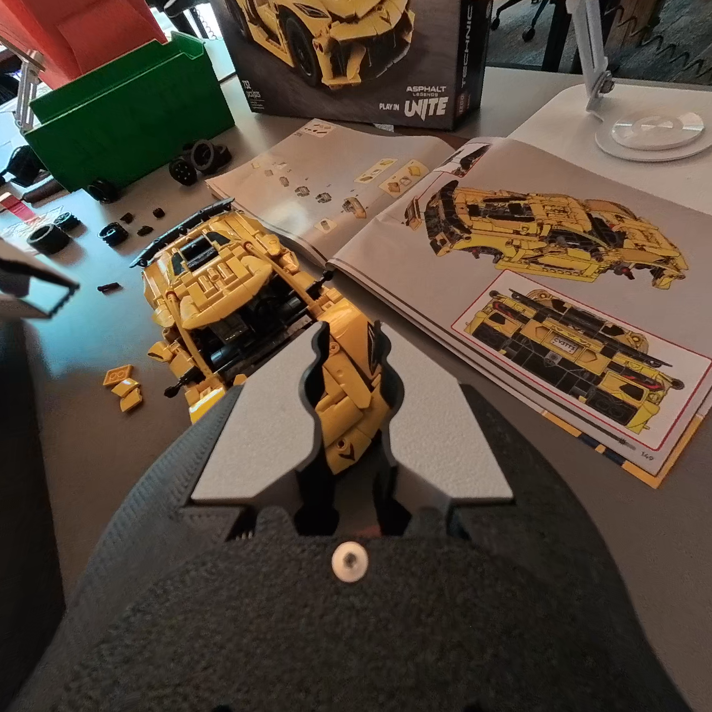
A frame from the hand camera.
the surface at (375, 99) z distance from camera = 37.3cm
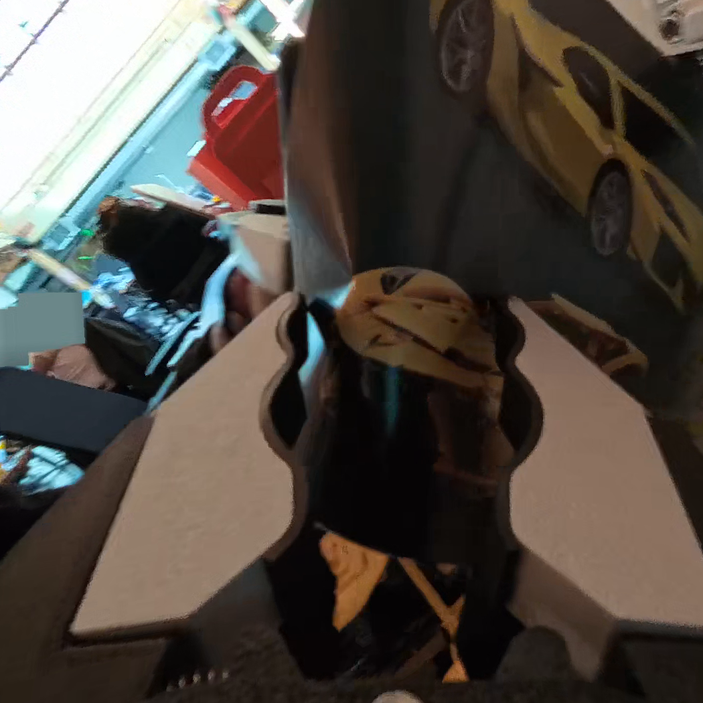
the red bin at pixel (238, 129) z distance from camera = 112.4cm
